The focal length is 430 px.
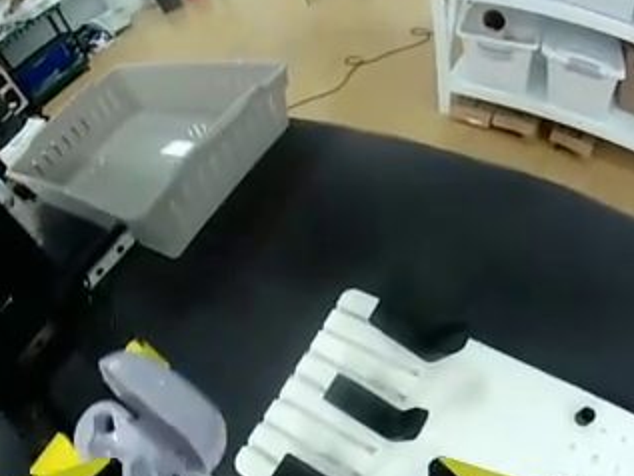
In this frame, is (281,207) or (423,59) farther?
(423,59)

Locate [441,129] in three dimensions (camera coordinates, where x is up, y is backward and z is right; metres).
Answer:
(0.451, -1.621, 0.494)

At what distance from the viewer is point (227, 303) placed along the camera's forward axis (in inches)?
13.57

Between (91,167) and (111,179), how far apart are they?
0.230 feet

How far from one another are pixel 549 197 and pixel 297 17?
277.4cm

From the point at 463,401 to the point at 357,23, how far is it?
8.590ft

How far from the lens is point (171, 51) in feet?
9.236

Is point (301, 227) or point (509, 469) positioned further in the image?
point (301, 227)

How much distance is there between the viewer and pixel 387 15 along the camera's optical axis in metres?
2.425

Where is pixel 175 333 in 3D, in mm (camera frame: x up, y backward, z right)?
(-78, -336, -120)

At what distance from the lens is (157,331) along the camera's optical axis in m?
0.341

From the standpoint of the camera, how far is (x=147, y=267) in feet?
1.287

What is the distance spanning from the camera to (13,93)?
2534mm

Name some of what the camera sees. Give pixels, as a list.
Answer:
- case [159,443]

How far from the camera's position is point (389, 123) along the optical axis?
169.9 cm

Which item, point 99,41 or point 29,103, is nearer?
point 29,103

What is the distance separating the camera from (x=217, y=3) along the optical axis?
3.346 meters

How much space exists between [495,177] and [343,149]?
158 mm
